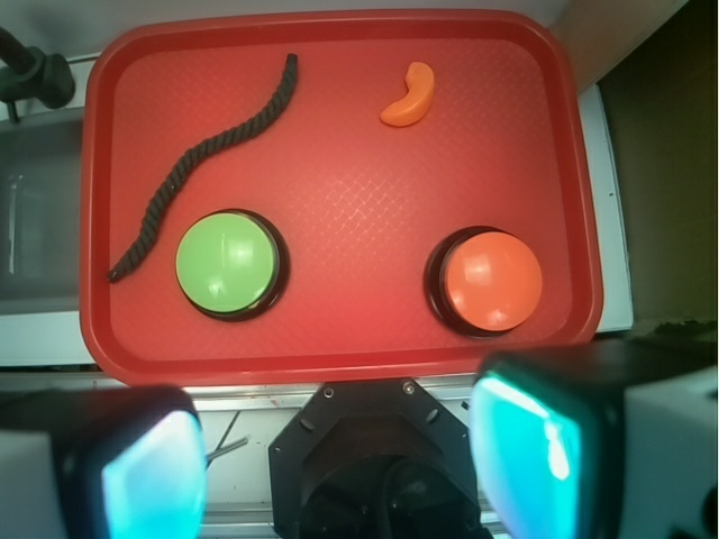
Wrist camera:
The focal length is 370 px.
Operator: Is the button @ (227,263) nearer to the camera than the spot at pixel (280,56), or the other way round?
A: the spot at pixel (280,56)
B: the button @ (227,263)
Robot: B
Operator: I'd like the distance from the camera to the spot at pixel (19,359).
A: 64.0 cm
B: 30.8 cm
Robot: B
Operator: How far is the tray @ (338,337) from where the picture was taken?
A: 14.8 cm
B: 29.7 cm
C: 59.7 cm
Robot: B
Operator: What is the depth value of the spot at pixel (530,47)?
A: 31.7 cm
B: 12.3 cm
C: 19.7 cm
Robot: A
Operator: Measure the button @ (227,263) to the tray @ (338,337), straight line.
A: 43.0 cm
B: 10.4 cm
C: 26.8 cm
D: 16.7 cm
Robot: B
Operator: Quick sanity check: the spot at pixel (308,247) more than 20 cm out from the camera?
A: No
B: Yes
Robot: B
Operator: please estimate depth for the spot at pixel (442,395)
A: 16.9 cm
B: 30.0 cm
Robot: B
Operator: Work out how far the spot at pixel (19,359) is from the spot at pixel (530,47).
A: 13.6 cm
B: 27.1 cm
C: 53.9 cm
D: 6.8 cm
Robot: C
